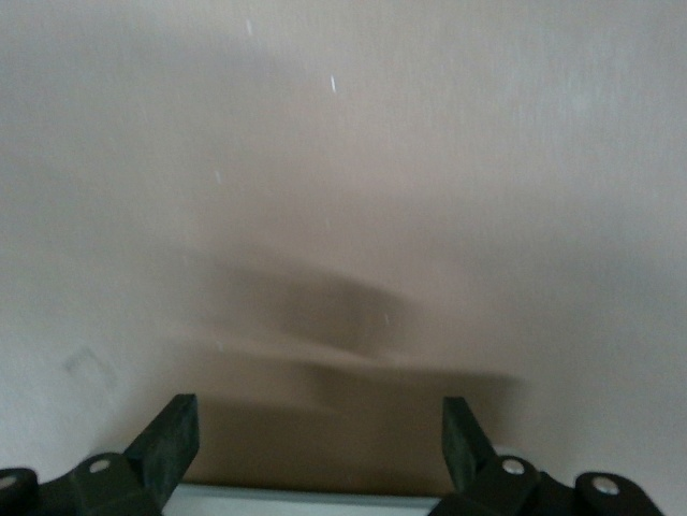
farther from camera: the spot at pixel [198, 131] than the spot at pixel [312, 355]?

no

How far off is the spot at pixel [522, 104] from the spot at pixel [230, 299]? Tell me briefly.

approx 0.144 metres

How far from the camera would you say the spot at pixel [395, 238] is? Tell me briefly.

Depth: 0.174 metres.

How far from the spot at pixel [585, 413] is the spot at pixel [198, 131]? Answer in a sentence.

That's roughly 0.224 metres.

Give me the range from the camera to the spot at pixel [607, 285]. Answer in a sentence.

It's roughly 0.180 metres from the lens.

Estimate depth: the spot at pixel [522, 104]. Answer in a sentence.

The depth is 0.152 metres.

I'd like the distance from the camera to the spot at pixel [230, 299]. Tell me briefly.

Approximately 0.188 metres.

